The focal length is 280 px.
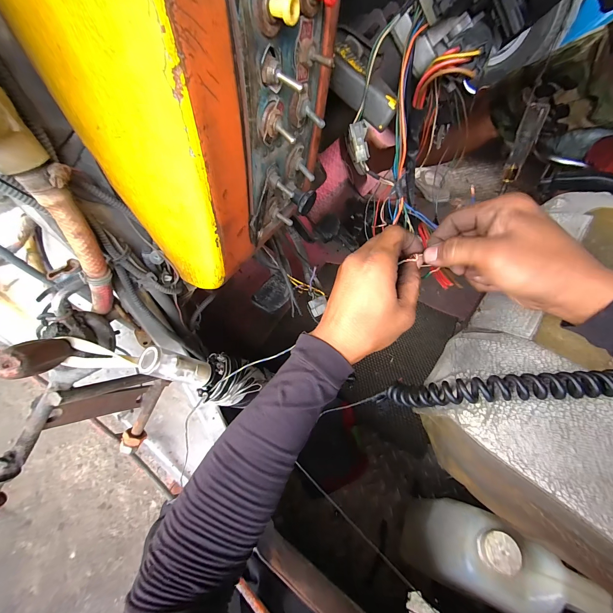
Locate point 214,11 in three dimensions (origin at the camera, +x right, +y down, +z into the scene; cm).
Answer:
(-4.3, -14.0, 13.3)

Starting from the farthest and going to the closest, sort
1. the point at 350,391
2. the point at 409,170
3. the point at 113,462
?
the point at 113,462 > the point at 350,391 > the point at 409,170

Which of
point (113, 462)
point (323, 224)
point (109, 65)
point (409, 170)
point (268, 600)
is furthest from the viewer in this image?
point (113, 462)

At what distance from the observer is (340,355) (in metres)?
0.246

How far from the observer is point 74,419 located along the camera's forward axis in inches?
13.89

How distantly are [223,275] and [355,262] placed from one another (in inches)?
4.99

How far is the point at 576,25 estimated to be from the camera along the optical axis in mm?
1703

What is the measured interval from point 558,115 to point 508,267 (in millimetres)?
717

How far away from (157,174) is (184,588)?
29.3 centimetres

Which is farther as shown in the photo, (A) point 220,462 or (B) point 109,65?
(A) point 220,462

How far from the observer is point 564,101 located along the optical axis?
61.0 cm

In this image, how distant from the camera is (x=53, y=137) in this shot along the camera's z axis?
22.0cm

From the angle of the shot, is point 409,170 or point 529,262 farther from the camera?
point 409,170

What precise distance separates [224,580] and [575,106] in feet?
3.232

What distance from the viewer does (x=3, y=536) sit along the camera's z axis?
0.956m

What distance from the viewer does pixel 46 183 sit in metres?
0.199

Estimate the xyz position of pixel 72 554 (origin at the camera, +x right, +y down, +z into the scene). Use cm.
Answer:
(-77.8, 82.5, 93.4)

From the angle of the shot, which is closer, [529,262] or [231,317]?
[529,262]

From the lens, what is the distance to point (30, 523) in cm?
99.1

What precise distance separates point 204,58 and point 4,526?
5.096 feet

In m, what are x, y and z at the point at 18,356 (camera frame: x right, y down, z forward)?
(-0.212, 0.037, 0.206)

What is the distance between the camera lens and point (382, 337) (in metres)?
0.247

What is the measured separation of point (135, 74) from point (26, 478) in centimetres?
148.2
